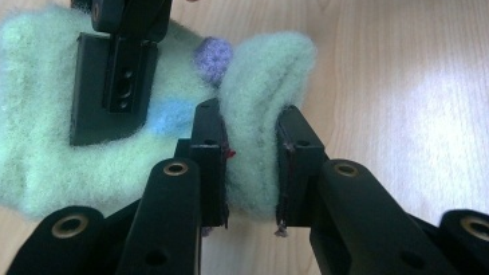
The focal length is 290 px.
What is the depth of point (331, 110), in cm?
19.2
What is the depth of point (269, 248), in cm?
17.0
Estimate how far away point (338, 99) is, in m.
0.193
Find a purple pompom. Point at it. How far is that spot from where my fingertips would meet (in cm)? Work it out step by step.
Where the fingertips would meet: pixel (241, 133), depth ≈ 11.4 cm
Purple pompom: pixel (213, 51), depth ≈ 10.9 cm
Forward = object depth − fingertip depth = 10.9 − 11.4 = -0.5 cm
Right of the fingertips ≈ -1.1 cm
Down from the fingertips ≈ -3.1 cm
Total distance = √(forward² + right² + down²) = √((-0.5)² + (-1.1)² + (-3.1)²) = 3.3 cm
